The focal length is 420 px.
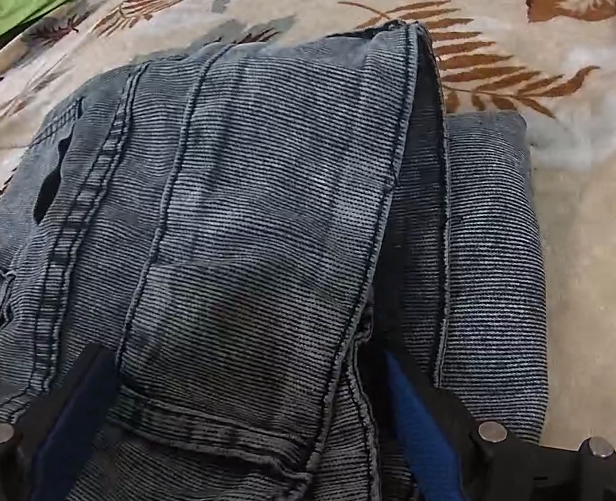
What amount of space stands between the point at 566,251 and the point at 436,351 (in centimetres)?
7.2

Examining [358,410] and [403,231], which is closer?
[358,410]

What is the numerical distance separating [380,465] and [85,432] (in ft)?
0.23

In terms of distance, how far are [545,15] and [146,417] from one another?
317mm

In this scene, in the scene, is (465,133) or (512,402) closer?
(512,402)

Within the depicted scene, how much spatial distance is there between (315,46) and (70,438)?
130 millimetres

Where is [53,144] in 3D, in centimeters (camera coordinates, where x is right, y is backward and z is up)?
(-12.4, -17.1, 5.2)

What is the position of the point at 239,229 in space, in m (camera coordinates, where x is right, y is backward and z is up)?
(-0.020, -0.118, 0.006)

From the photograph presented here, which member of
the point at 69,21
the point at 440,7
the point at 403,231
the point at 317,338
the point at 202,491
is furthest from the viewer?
the point at 69,21

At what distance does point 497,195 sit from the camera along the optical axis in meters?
0.13

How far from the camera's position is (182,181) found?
0.414ft

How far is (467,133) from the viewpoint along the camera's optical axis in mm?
139

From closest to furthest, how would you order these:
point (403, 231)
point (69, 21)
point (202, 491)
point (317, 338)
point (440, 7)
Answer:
point (202, 491), point (317, 338), point (403, 231), point (440, 7), point (69, 21)

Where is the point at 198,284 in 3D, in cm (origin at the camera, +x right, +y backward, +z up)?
(-3.0, -11.1, -0.9)

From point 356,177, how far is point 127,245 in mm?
73

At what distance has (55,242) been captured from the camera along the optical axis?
0.404 ft

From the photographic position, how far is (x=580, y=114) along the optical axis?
166 millimetres

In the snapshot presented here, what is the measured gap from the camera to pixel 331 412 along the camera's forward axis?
0.314ft

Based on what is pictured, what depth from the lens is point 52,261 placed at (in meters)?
0.12

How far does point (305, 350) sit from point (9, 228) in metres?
0.15

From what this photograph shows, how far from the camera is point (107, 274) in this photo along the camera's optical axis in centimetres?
11.6

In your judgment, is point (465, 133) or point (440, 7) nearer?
point (465, 133)

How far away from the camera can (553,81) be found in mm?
185
